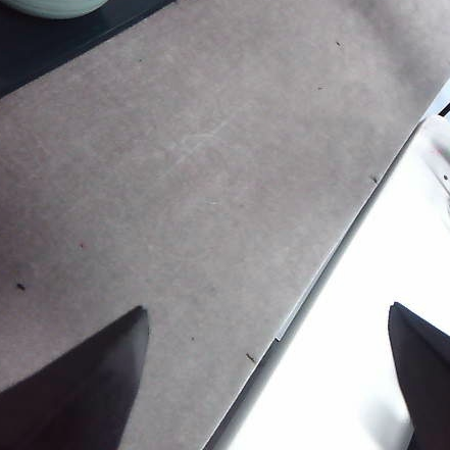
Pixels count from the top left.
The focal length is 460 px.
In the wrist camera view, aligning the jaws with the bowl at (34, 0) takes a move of 154 millimeters to the left and 90 millimeters up.
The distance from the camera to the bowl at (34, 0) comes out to 303 millimeters.
